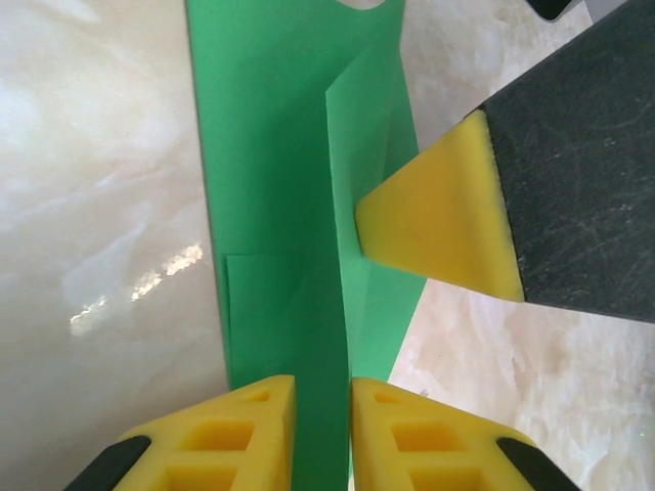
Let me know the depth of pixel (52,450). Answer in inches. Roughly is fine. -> I'd estimate 3 in.
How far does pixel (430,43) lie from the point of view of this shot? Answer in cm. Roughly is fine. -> Around 19 cm.
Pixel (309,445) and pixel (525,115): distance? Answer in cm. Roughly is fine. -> 9 cm or so.
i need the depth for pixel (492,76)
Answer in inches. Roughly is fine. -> Around 9 in.
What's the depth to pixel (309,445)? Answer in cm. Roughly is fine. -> Its depth is about 10 cm.
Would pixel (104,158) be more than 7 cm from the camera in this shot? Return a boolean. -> true
